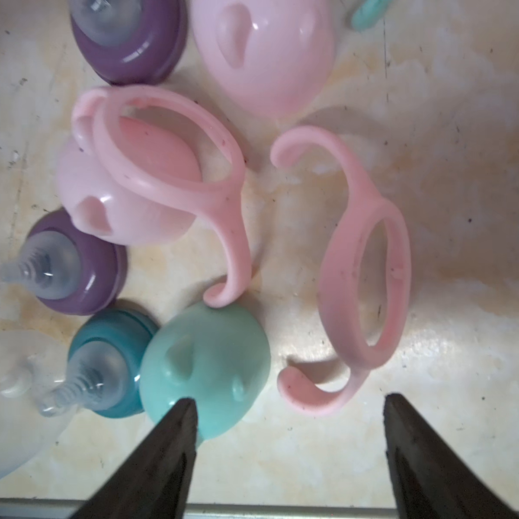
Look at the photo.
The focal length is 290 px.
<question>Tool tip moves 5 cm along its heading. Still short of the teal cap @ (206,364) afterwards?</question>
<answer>no</answer>
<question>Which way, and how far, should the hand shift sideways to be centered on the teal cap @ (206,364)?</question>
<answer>left by 4.0 cm</answer>
